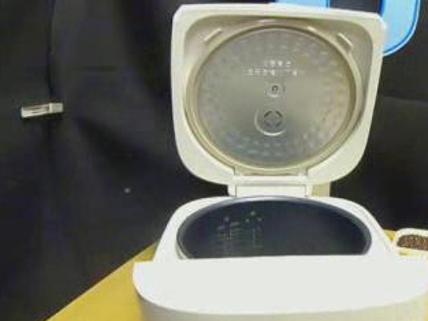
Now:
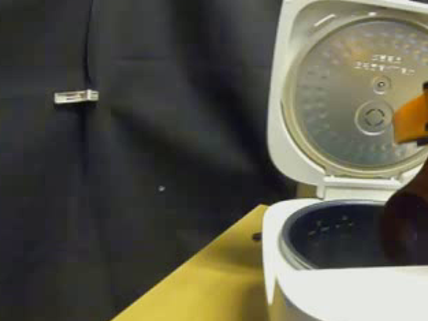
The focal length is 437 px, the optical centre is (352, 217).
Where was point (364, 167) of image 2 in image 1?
[271, 165]
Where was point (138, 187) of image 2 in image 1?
[104, 190]
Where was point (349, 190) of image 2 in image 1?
[260, 187]
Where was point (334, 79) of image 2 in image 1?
[229, 86]
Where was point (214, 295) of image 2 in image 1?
hidden
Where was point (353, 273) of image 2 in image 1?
[194, 265]
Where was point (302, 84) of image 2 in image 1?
[201, 92]
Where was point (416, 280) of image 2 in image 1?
[246, 271]
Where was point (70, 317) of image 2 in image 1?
[49, 313]
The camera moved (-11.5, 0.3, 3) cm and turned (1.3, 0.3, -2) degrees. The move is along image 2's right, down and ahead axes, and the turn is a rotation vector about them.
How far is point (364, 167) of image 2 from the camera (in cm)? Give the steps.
Same point in image 1: (271, 165)
Lens distortion: too large to triangulate
Depth ~ 49.6 cm
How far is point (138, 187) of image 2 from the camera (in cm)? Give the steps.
Same point in image 1: (104, 190)
Lens distortion: too large to triangulate
Depth ~ 87.2 cm
